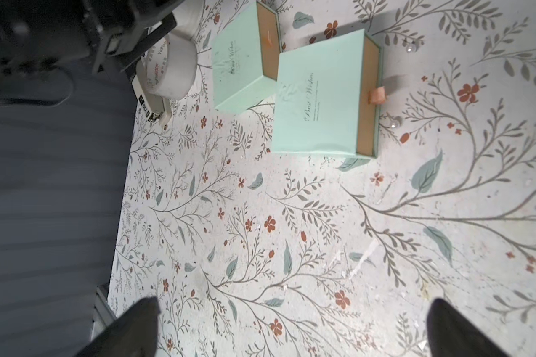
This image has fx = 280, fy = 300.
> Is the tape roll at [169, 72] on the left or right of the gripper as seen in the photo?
left
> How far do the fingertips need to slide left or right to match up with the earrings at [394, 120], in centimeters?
7.7 right
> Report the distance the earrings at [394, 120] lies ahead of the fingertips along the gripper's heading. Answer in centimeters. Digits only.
15.0
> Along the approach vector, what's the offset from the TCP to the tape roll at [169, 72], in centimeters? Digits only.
37.2
